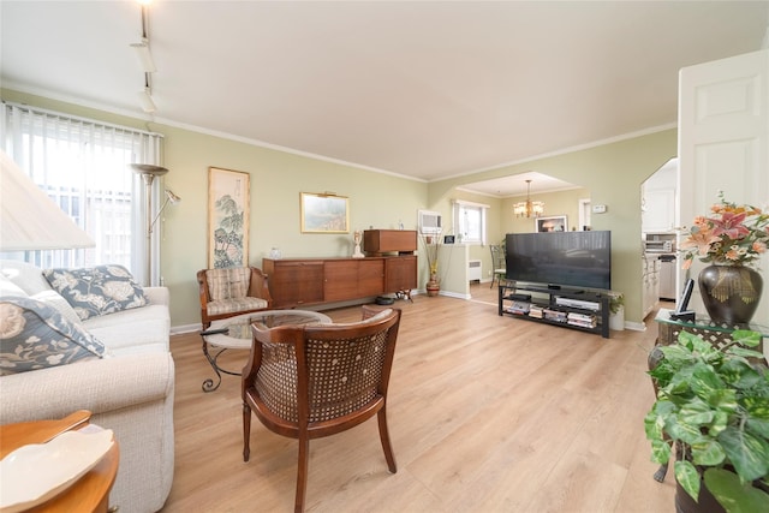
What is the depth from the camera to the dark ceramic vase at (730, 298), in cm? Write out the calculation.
Opposite edges: (697, 282), (763, 282)
Real size across the line of sight ≈ 32.6 cm
Apparent size = 763 − 697 = 66 px
Focal length ≈ 280 px
Distance = focal length × real size ÷ apparent size = 280 × 32.6 ÷ 66 = 138.3 cm
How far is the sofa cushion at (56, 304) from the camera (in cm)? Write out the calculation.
Opposite edges: (35, 293), (81, 322)
Real size across the line of sight ≈ 35.1 cm
Apparent size = √((81 − 35)² + (322 − 293)²) = 54 px
Distance = focal length × real size ÷ apparent size = 280 × 35.1 ÷ 54 = 182.0 cm
